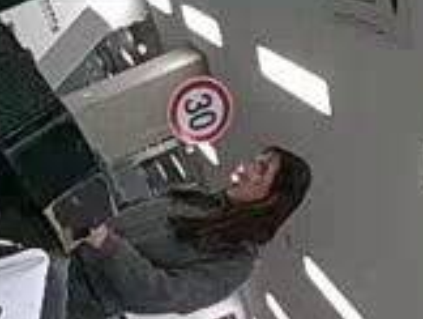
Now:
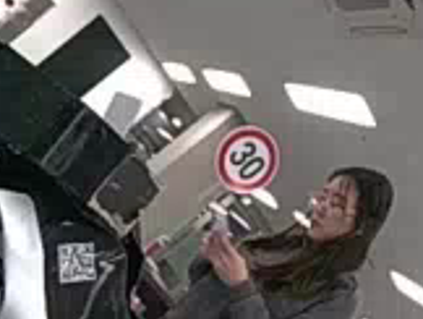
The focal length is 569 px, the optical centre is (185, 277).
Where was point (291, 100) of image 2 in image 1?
[259, 64]
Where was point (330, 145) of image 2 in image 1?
[284, 120]
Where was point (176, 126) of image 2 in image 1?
[140, 53]
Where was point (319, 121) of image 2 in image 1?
[281, 94]
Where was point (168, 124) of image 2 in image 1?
[133, 48]
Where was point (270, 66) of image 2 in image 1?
[249, 24]
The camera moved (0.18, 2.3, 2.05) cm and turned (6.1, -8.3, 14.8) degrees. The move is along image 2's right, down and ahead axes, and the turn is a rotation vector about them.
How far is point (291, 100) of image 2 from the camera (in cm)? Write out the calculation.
Same point in image 1: (259, 64)
Lens distortion: small
With the camera's turn undone = (259, 64) rotated by (-6.1, 8.3, -14.8) degrees = (291, 104)
Disparity in y = 104 - 100 = 4 px, too small to triangulate
Estimated depth ≈ 485.7 cm
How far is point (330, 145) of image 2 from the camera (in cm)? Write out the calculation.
Same point in image 1: (284, 120)
Lens distortion: small
With the camera's turn undone = (284, 120) rotated by (-6.1, 8.3, -14.8) degrees = (330, 149)
Disparity in y = 149 - 145 = 4 px, too small to triangulate
Estimated depth ≈ 476.7 cm
